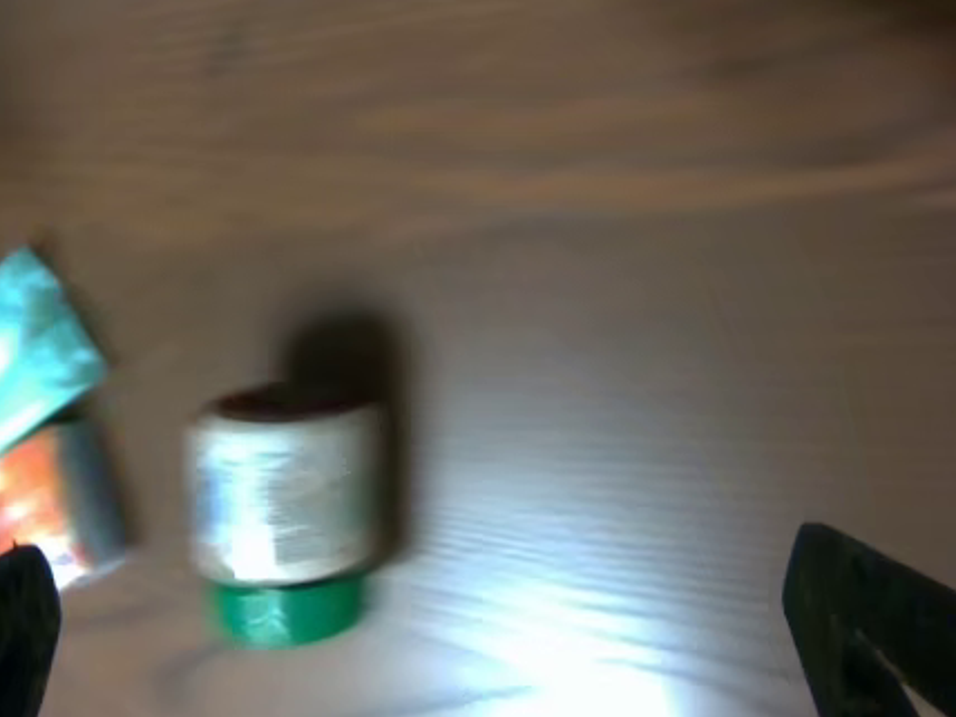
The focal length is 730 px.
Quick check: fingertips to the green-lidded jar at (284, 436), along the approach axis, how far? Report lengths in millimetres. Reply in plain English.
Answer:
To be level with the green-lidded jar at (284, 436), the gripper must still advance 153 millimetres.
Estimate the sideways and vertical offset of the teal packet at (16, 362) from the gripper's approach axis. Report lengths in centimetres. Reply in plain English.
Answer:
To center the teal packet at (16, 362) on the tool axis, the gripper moves 18.7 centimetres left and 8.5 centimetres down.
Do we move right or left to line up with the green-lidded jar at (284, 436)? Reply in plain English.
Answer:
Relative to the end effector, the green-lidded jar at (284, 436) falls on the left.
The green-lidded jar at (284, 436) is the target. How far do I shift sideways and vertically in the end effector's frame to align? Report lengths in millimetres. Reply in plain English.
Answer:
The alignment correction needed for the green-lidded jar at (284, 436) in the tool frame is 45 millimetres left and 73 millimetres down.
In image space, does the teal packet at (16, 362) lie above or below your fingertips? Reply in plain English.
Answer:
The teal packet at (16, 362) appears above the fingertips in the frame.
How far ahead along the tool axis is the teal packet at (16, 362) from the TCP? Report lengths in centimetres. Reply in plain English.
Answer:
Along the tool axis, the teal packet at (16, 362) sits beyond the tool tip by 23.5 centimetres.
